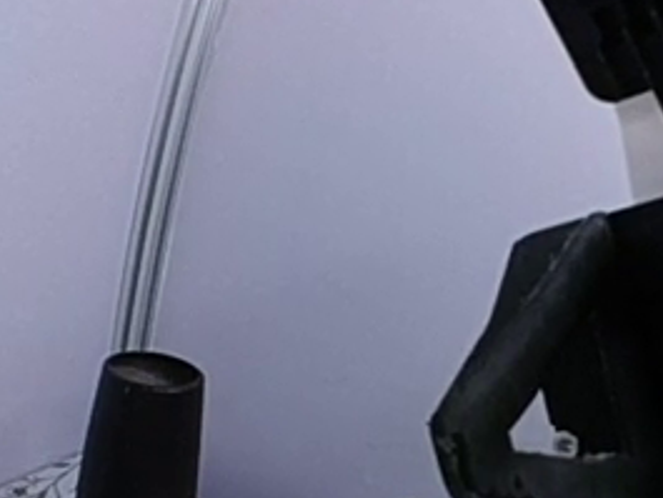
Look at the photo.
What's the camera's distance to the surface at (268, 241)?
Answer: about 33.4 in
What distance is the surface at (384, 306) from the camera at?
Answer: about 31.4 in
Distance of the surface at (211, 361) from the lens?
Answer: about 34.8 in
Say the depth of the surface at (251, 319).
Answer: about 33.9 in
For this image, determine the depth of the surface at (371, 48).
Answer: about 31.2 in
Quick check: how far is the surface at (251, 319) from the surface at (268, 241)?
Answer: about 3.2 in
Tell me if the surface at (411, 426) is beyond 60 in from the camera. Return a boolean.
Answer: false
